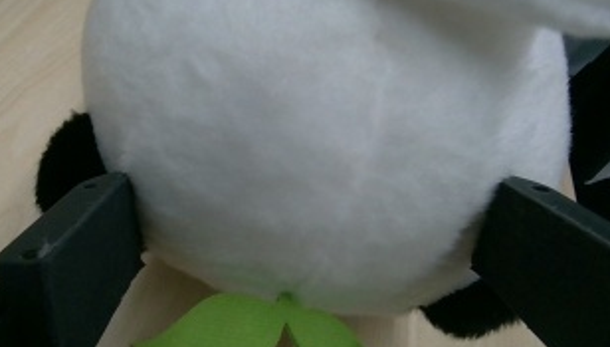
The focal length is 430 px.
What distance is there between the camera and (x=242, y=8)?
75 millimetres

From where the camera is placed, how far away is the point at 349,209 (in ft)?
0.260

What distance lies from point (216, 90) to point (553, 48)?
0.217 ft

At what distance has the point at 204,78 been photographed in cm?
7.5

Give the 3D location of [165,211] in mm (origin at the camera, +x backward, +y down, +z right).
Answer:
(-86, 8, -29)

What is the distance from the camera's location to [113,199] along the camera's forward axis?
7.8cm

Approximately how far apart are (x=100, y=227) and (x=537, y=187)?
0.262ft

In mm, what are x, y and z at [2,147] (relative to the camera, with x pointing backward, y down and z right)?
(-159, -10, -119)

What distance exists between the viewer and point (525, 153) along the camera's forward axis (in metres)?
0.089

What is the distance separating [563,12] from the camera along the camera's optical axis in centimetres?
7.9

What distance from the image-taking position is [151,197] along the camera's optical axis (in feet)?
0.283

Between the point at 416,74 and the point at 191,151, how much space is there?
43mm

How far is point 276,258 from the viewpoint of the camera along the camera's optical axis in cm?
8.4

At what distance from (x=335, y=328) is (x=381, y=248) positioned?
0.020m

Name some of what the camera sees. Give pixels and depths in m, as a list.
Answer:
- green leaf tag [266,344]: 0.083 m
